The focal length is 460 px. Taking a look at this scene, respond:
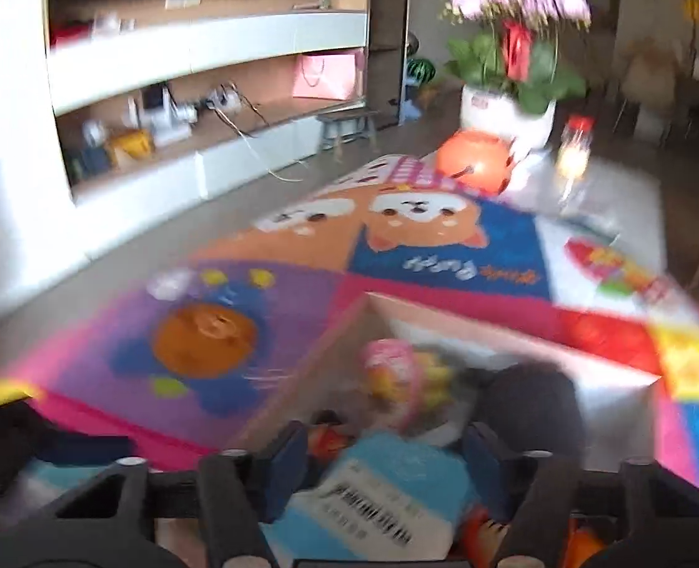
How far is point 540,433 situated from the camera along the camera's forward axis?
8.41 inches

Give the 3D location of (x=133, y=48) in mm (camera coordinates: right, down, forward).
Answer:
(-771, -842, 1378)

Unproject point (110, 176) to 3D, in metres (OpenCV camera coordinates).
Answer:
(-0.864, -0.399, 1.504)

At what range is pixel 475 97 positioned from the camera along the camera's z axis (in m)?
1.119

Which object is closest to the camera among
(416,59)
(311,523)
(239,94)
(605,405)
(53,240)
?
(311,523)

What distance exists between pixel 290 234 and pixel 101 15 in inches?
57.78

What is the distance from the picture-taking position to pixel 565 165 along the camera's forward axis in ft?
3.548

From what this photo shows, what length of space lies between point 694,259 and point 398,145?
161.0 cm

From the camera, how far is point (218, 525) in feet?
0.214

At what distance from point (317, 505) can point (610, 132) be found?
384.2 cm

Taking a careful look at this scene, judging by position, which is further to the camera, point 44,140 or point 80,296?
point 80,296

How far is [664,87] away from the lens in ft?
8.715

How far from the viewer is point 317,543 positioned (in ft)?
0.576

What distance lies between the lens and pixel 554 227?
20.79 inches

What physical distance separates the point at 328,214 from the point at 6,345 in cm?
125.8

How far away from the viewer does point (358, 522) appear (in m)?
0.182

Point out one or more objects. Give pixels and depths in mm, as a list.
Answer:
- packet (391, 498): 190 mm
- orange ball-like toy (477, 162): 820 mm

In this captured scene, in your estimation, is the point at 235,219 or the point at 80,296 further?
the point at 235,219
